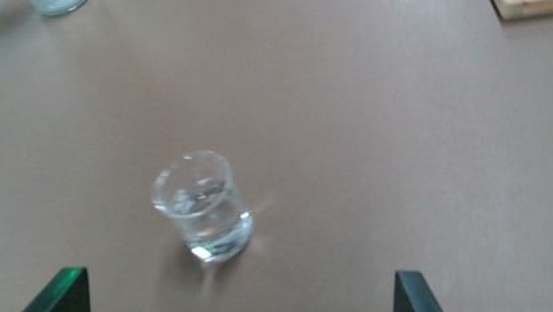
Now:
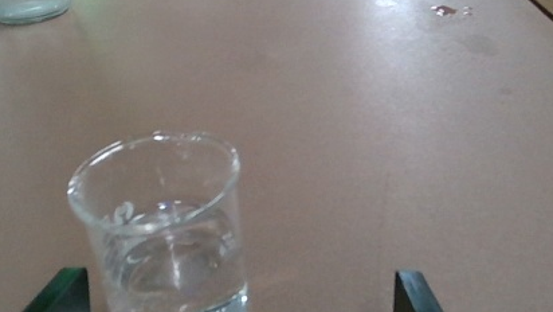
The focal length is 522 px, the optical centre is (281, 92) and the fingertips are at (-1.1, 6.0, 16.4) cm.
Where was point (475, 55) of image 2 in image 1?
[403, 0]
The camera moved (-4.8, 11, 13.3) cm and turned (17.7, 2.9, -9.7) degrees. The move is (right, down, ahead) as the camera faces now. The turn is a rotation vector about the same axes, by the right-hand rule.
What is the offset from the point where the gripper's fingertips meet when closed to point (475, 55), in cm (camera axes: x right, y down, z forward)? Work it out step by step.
Same point in image 1: (403, 0)
Lens distortion: small
With the camera's turn undone = (403, 0) rotated by (-17.7, -2.9, 9.7) degrees = (375, 181)
Disparity in y = 181 - 55 = 126 px
Pixels from centre = 181 - 92 = 89 px
Depth = (focal length * move down - pixels from centre * move ahead) / disparity = (522 * 11 - 89 * 13.3) / 126 = (5742 - 1183.7) / 126 = 4558.3 / 126 = 36.2 cm
Right of the camera ≈ 13.6 cm
Down from the camera ≈ -2.6 cm
From the fingertips = (right, down, depth) - fingertips = (13.6, -2.6, 36.2) - (-1.1, 6.0, 16.4) = (14.7, -8.6, 19.8) cm
Between the fingers? no
